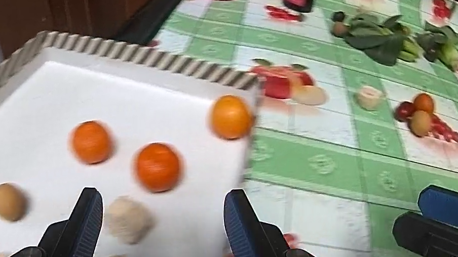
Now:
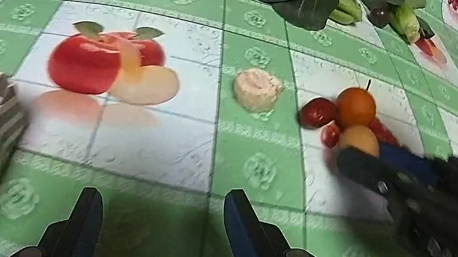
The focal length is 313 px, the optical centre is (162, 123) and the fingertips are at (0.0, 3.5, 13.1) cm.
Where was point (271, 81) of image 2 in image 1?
[377, 92]
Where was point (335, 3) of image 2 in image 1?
[401, 47]
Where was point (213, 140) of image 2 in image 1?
[352, 123]
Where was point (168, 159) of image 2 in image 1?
[333, 131]
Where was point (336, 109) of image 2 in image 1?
[414, 105]
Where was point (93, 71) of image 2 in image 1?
[278, 86]
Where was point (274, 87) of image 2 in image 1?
[378, 95]
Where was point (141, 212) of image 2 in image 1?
[328, 157]
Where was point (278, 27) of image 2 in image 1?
[370, 64]
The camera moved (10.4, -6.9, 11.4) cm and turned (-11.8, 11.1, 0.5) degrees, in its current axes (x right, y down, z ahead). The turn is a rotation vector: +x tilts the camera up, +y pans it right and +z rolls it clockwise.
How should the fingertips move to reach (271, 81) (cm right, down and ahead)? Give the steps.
In image 1: (377, 92)
Lens distortion: too large to triangulate
Estimated depth ≈ 19.1 cm
Right of the camera ≈ 7.0 cm
Down from the camera ≈ -2.7 cm
From the fingertips = (right, down, depth) - fingertips = (7.0, -2.7, 19.1) - (0.0, 3.5, 13.1) = (7.0, -6.2, 6.0) cm
Between the fingers? no
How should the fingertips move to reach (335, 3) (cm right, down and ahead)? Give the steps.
In image 1: (401, 47)
Lens distortion: too large to triangulate
Estimated depth ≈ 25.7 cm
Right of the camera ≈ 17.0 cm
Down from the camera ≈ -11.8 cm
From the fingertips = (right, down, depth) - fingertips = (17.0, -11.8, 25.7) - (0.0, 3.5, 13.1) = (17.0, -15.3, 12.6) cm
Between the fingers? no
